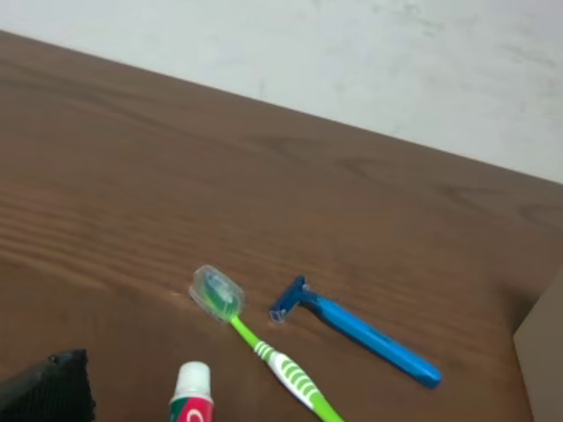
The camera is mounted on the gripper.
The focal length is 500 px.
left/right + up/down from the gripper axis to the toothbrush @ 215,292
left 6.6 cm, down 12.1 cm
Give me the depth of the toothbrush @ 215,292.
31.5 cm
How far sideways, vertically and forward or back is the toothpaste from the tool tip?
left 6.2 cm, down 12.3 cm, forward 10.0 cm
